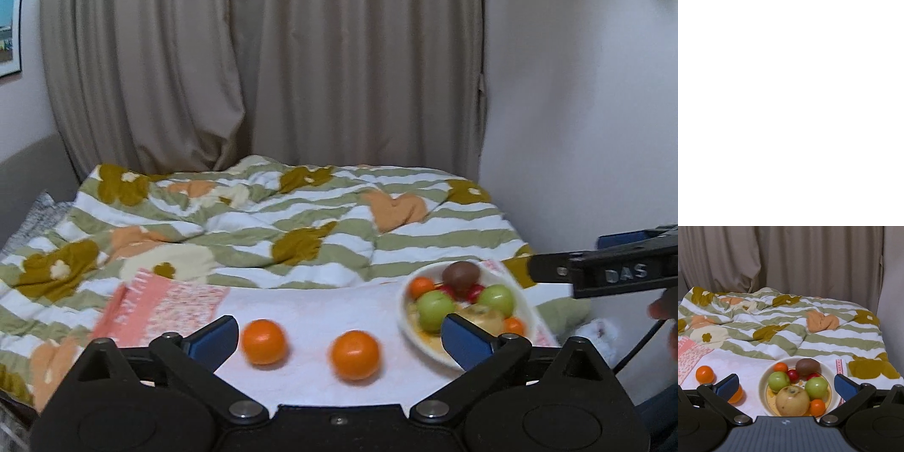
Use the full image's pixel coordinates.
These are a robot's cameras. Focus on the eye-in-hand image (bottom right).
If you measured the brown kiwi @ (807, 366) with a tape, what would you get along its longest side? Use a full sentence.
Measured end to end, the brown kiwi @ (807, 366) is approximately 6.2 centimetres.

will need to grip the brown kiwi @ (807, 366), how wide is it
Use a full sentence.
The width across the brown kiwi @ (807, 366) works out to 4.3 centimetres.

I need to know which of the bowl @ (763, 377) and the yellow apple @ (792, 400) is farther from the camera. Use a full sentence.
Of the two, the bowl @ (763, 377) and the yellow apple @ (792, 400), the farther is the bowl.

